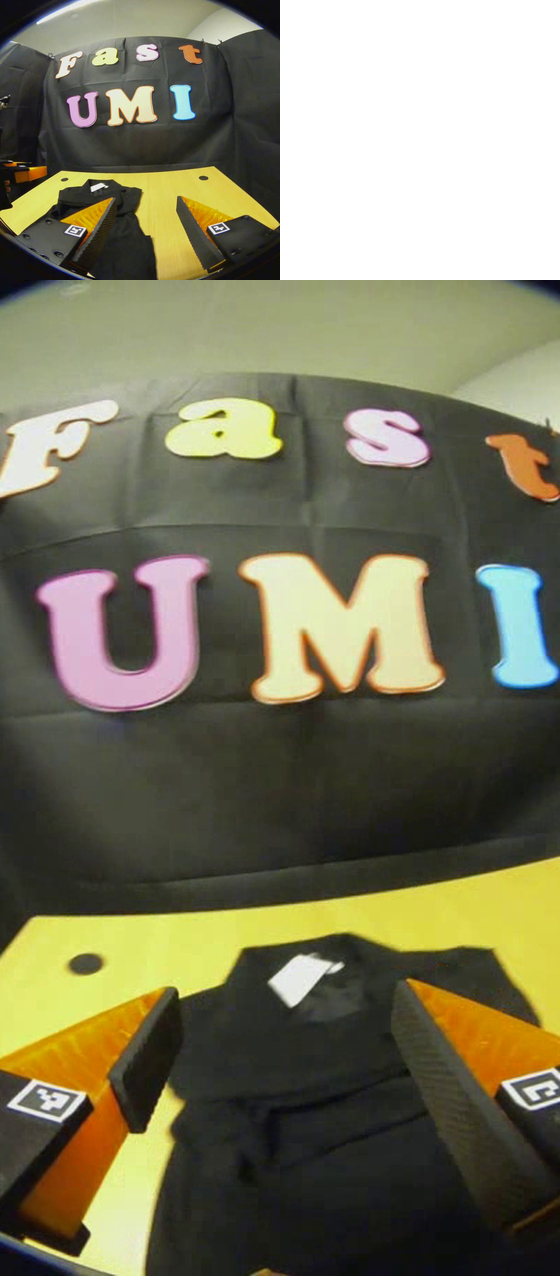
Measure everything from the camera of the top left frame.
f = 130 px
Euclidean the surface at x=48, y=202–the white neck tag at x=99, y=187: 27.4 cm
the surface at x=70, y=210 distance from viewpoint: 34.2 cm
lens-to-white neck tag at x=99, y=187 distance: 55.2 cm
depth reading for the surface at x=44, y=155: 95.5 cm
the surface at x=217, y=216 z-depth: 7.7 cm
